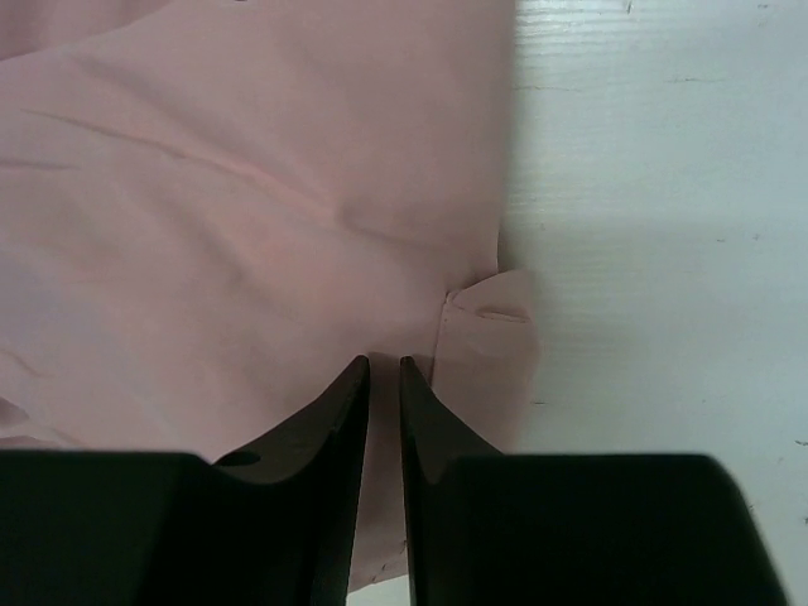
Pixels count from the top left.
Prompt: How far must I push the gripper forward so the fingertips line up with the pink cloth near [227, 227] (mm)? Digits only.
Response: 53

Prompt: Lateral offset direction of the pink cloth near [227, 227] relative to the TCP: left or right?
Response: left

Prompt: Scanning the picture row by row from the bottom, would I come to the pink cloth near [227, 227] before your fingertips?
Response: no

